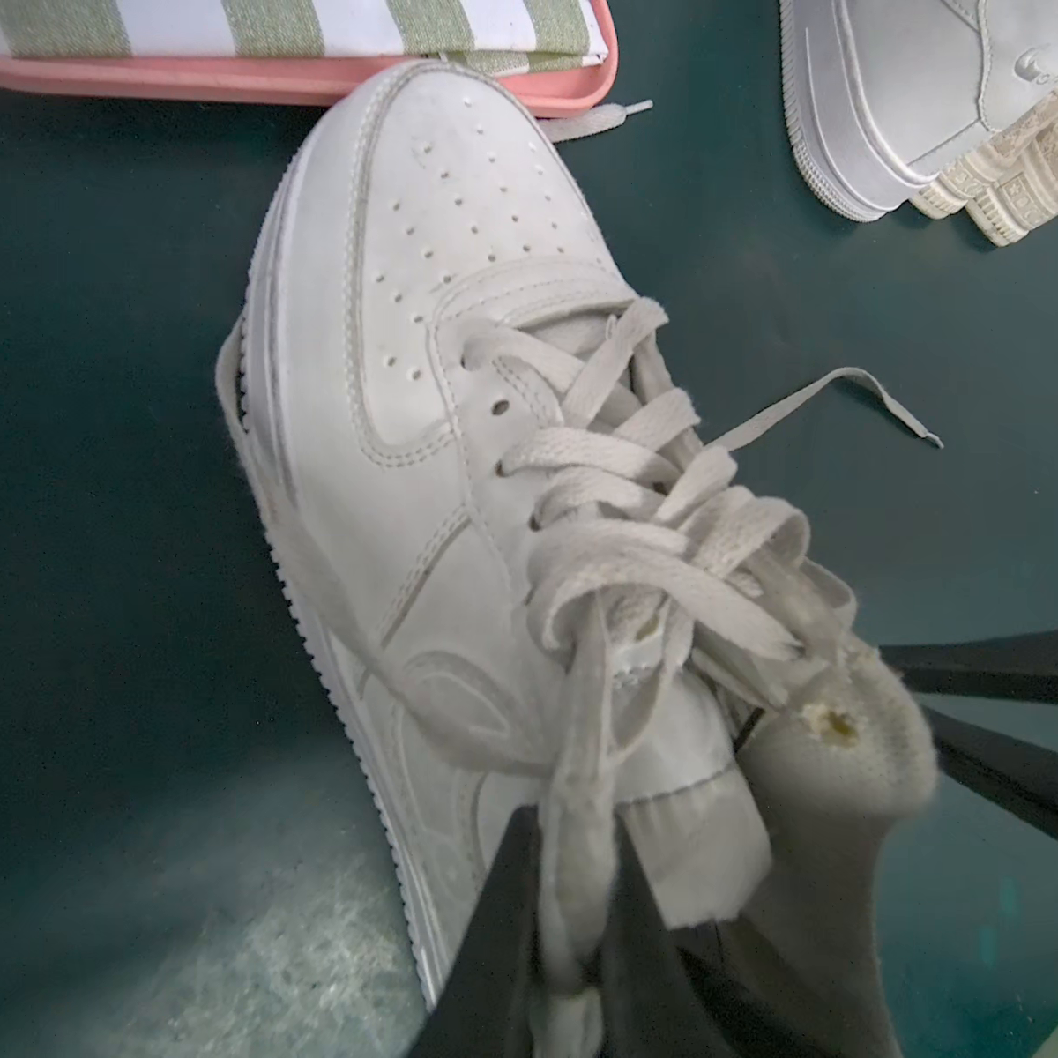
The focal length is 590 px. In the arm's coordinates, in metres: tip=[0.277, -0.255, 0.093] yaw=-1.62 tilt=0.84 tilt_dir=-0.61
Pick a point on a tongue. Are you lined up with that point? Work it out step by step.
Tongue: pixel (682, 808)
Spot straight below the gripper: (422, 769)
Error right in the image ≈ 0.011 m
Error up in the image ≈ 0.008 m (measured in the arm's xy plane; from this camera angle, the point appears below the landing spot)
Image right, in the arm's axes = (cos(yaw), sin(yaw)) = (cos(-1.62), sin(-1.62)) = (-0.049, -0.999)
Image up, in the arm's axes = (-sin(yaw), cos(yaw)) = (0.999, -0.049)
Move = error right × image right + error up × image up = 0.011 × (-0.049, -0.999) + 0.008 × (0.999, -0.049) = (0.007, -0.011) m
New position = tip + move = (0.277, -0.255) + (0.007, -0.011) = (0.284, -0.266) m
Length of the move = √(0.007² + (-0.011)²) = 0.013 m
Lined up (within 0.02 m)? 0.013 < 0.02, so yes
